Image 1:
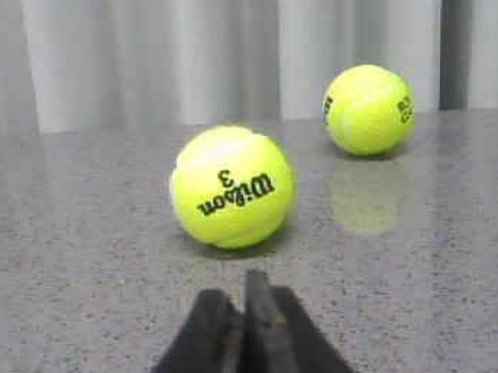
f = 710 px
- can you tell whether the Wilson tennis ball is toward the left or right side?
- Right.
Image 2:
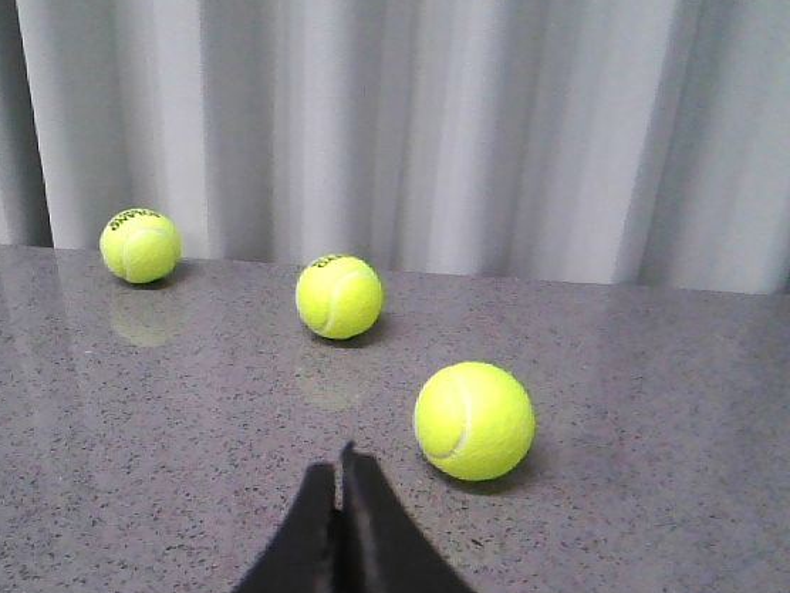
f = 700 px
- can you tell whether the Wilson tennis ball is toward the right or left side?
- Left.
